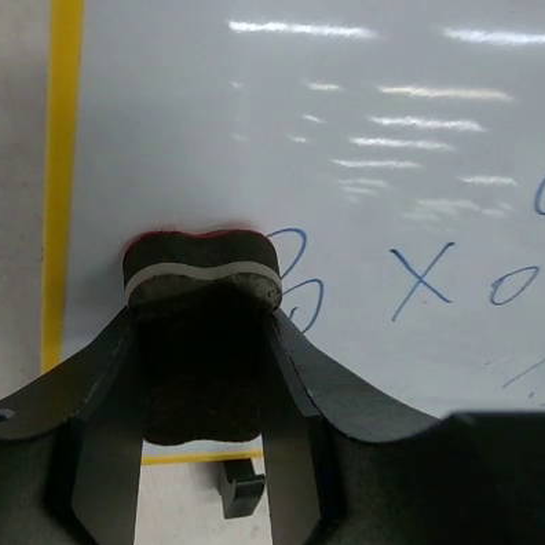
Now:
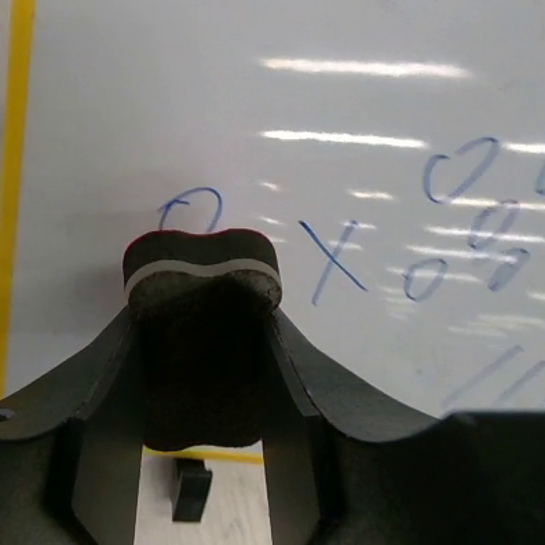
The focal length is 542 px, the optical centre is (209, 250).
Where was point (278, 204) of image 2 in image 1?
[365, 228]
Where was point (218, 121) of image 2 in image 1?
[308, 145]
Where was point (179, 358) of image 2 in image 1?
moved
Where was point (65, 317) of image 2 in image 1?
hidden
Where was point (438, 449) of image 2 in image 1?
on the gripper
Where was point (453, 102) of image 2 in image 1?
out of view
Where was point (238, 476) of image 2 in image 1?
hidden
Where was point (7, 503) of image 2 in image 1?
on the gripper
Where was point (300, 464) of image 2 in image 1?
on the gripper
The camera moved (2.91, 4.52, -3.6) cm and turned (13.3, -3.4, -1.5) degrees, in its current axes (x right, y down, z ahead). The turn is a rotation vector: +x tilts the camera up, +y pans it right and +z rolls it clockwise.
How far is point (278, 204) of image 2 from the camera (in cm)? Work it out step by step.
Same point in image 1: (365, 228)
Lens distortion: small
Without the rotation = (365, 228) rotated by (-13.3, 3.4, 1.5) degrees = (403, 361)
Parallax in y = 361 - 204 = 157 px
Pixels from centre = 361 - 250 = 111 px
Depth = (focal length * move down - pixels from centre * move ahead) / parallax = (542 * 4.52 - 111 * (-3.6)) / 157 = (2449.84 - (-399.6)) / 157 = 2849.44 / 157 = 18.1 cm
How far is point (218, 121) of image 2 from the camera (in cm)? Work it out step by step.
Same point in image 1: (308, 145)
Lens distortion: small
Without the rotation = (308, 145) rotated by (-13.3, 3.4, 1.5) degrees = (341, 275)
Parallax in y = 275 - 121 = 154 px
Pixels from centre = 275 - 250 = 25 px
Depth = (focal length * move down - pixels from centre * move ahead) / parallax = (542 * 4.52 - 25 * (-3.6)) / 154 = (2449.84 - (-90)) / 154 = 2539.84 / 154 = 16.5 cm
